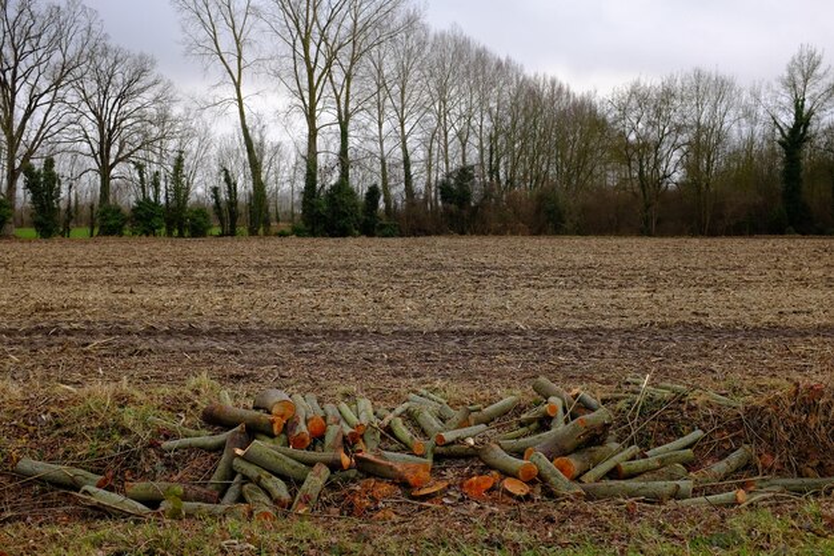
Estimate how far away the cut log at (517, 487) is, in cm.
544.5
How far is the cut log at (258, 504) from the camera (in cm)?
534.8
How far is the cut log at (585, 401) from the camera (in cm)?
673.2
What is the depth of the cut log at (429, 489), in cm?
544.5
